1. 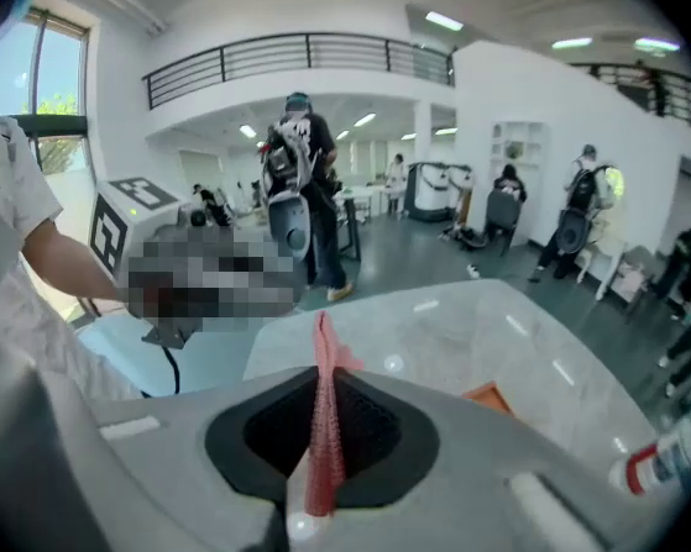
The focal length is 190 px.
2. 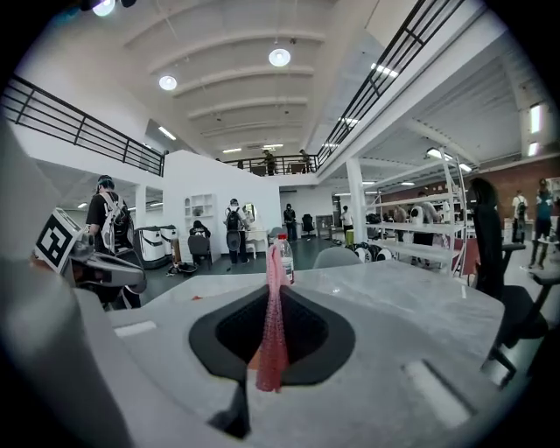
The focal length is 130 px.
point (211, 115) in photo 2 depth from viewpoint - 4724 mm
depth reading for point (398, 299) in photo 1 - 414 mm
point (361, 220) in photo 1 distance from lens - 3326 mm
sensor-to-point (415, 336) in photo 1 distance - 324 mm
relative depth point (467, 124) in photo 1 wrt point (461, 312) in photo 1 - 2319 mm
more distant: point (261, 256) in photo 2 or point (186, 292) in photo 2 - Point (261, 256) in photo 2
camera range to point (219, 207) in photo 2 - 3613 mm
